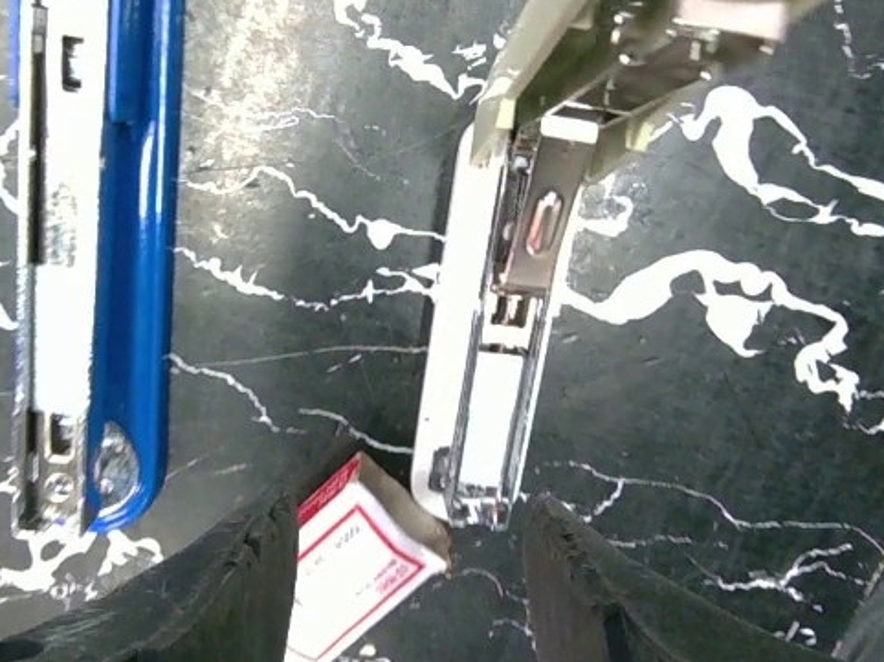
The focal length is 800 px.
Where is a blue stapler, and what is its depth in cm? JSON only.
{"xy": [96, 8], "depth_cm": 15.6}
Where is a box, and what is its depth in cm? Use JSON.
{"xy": [373, 540], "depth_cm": 20.0}
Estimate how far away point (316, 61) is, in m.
0.186
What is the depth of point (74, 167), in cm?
16.5
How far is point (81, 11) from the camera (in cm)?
15.6
